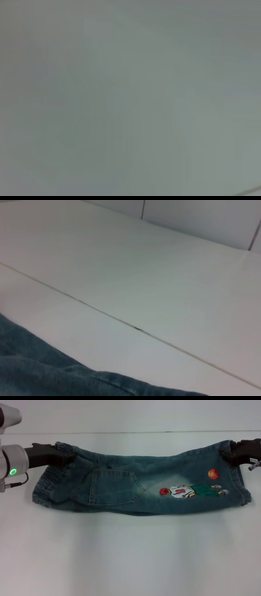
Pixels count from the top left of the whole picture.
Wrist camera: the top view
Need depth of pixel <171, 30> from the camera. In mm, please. 796
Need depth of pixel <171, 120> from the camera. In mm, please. 554
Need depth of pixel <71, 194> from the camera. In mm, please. 432
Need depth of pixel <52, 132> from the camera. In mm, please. 517
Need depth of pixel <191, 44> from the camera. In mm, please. 750
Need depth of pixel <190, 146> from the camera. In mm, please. 511
